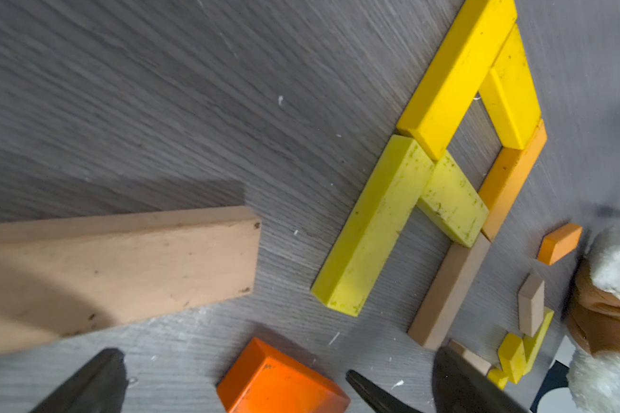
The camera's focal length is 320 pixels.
The arm's lateral step to align the jaws with the orange plank located at column 514, row 164 is 180 mm right.
The gripper's vertical error to the orange block located at column 272, row 393, expressed in its own frame, is 57 mm down.
To be level with the orange plank located at column 514, row 164, the gripper must still advance 154 mm.
